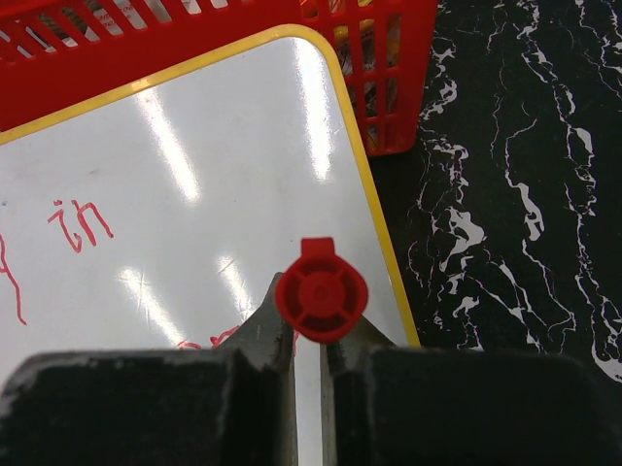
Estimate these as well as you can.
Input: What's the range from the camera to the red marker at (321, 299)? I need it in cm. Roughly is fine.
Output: Somewhere near 7 centimetres.
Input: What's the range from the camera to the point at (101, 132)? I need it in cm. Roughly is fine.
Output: Somewhere near 21 centimetres.
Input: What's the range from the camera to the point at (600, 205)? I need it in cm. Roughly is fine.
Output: Somewhere near 29 centimetres.
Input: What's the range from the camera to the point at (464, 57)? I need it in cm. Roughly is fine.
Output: Somewhere near 38 centimetres.
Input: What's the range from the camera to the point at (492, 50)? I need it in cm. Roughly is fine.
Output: Somewhere near 38 centimetres.
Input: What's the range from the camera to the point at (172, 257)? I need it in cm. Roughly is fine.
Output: Somewhere near 21 centimetres.
